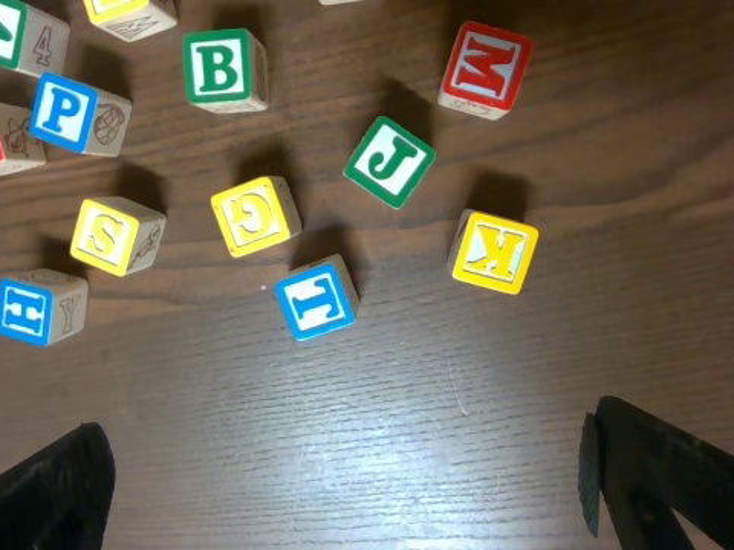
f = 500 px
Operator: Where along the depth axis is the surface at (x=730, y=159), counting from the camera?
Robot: I'd estimate 23.3 cm.
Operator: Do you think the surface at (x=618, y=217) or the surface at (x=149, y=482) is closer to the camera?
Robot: Should be the surface at (x=618, y=217).
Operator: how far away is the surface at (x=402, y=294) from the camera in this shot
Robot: It's 25.4 cm away.
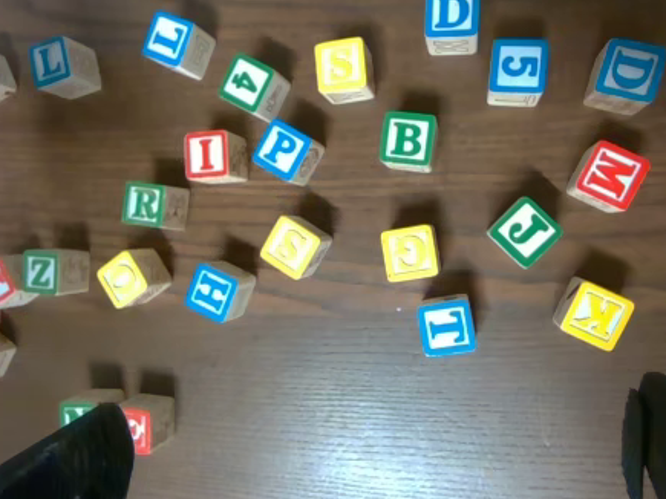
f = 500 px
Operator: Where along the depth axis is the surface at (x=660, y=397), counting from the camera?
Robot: I'd estimate 8.1 cm.
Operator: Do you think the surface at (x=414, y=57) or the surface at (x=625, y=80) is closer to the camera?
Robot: Should be the surface at (x=625, y=80).
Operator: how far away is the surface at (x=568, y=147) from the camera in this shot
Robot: It's 29.0 cm away.
